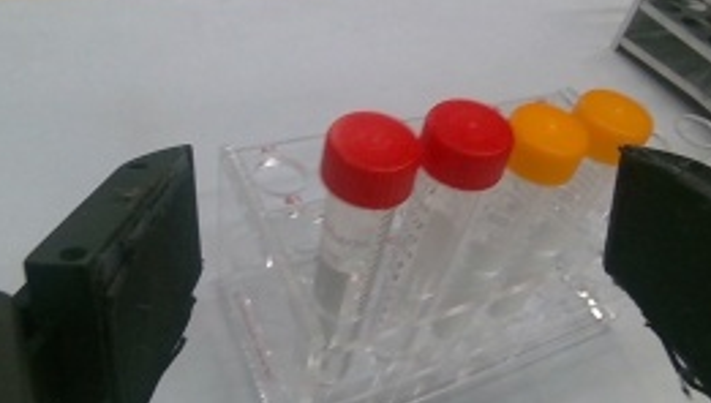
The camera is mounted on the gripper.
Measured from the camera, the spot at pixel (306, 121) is 32 centimeters away.
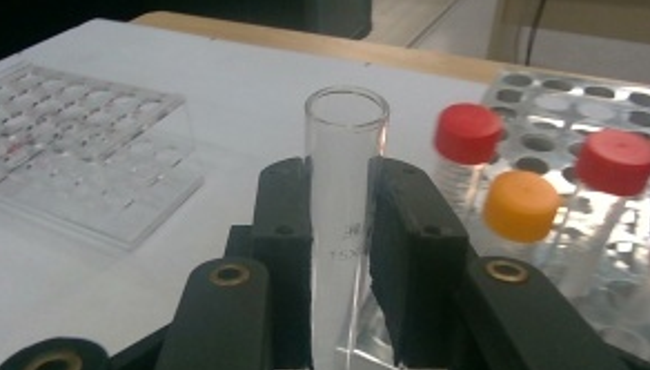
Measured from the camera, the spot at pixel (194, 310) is 6 centimeters away.
